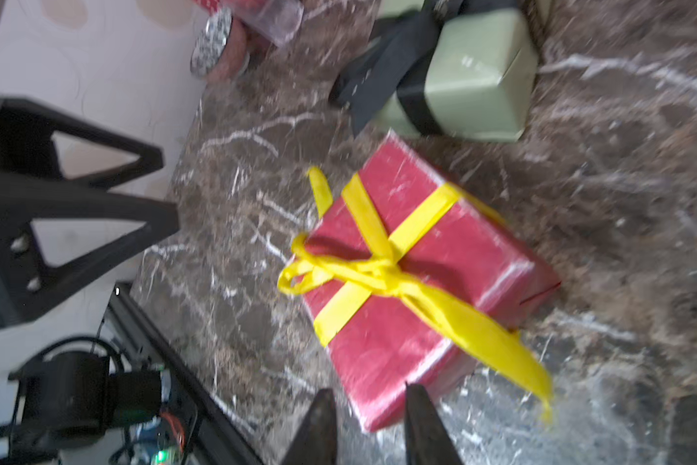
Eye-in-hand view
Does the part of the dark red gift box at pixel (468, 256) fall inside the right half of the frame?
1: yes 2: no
1
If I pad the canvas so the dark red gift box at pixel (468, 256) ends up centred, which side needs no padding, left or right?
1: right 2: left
2
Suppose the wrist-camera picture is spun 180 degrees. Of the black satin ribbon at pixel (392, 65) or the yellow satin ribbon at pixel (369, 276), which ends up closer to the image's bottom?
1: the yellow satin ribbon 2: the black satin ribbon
2
